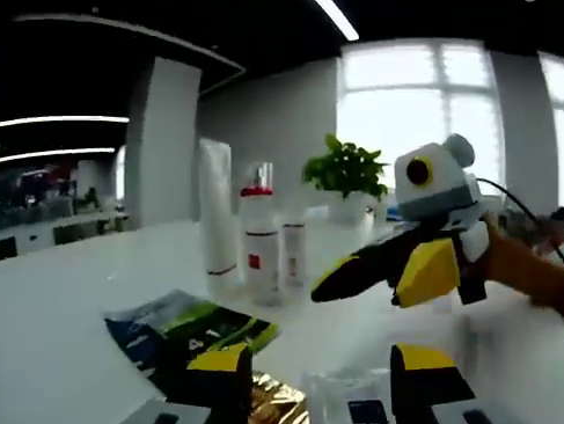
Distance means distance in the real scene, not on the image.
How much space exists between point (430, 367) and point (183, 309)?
240 millimetres

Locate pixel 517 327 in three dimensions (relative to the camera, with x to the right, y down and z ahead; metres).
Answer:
(0.235, 0.112, 0.140)

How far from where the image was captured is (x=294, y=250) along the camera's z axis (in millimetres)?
310

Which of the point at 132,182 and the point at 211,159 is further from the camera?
the point at 132,182

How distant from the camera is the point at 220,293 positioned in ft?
0.919

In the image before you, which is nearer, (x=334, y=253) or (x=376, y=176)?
(x=334, y=253)

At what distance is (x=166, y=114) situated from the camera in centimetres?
242.6

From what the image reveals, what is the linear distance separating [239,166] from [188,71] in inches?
57.66

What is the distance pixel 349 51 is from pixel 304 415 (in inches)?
121.16

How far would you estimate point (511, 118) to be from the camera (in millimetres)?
1424

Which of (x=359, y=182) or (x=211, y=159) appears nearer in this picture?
(x=211, y=159)

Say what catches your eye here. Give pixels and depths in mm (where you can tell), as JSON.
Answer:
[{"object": "red collar", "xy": [257, 191]}, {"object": "white table", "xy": [37, 326]}, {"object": "gold sachet", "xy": [275, 412], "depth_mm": 108}, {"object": "potted plant", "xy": [348, 169], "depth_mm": 962}, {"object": "tall white tube", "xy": [217, 210], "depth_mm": 272}, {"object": "small bottle", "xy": [294, 250], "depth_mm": 310}]

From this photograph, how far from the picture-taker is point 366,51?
2.224 meters

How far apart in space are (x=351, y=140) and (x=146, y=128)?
7.192 feet

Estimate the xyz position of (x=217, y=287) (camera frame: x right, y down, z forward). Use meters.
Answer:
(-0.080, 0.089, 0.279)

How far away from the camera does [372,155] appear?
0.987 m

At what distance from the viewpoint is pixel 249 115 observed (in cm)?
306.3

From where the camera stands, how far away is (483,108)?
5.280ft
